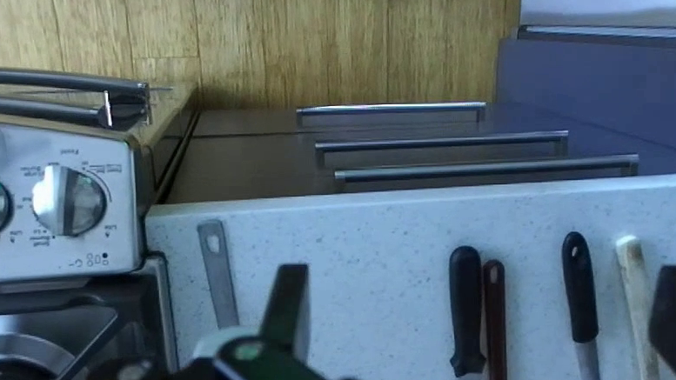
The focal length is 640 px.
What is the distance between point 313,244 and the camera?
1.848ft

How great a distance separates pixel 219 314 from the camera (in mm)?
565

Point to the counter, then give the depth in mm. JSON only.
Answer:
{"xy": [371, 290], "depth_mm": 582}

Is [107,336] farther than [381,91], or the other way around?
[381,91]

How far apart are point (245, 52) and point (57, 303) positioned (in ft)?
3.482

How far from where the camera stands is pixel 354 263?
573 millimetres

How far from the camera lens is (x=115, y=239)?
51.5 centimetres

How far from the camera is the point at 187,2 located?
1451 mm

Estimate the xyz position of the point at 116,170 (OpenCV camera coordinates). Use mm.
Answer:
(-178, -16, 521)

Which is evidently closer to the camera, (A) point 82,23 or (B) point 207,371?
(B) point 207,371

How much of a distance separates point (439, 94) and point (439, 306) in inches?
42.10

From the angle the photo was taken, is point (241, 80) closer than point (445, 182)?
No

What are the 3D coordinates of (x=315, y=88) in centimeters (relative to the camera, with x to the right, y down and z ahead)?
(-5.3, -24.1, 153.6)

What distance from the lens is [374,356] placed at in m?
0.598

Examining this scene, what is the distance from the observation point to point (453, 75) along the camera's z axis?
1.588 metres

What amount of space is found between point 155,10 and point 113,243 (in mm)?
1055

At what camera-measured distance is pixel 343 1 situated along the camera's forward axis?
1.495 metres

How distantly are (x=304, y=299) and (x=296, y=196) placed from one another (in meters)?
0.449
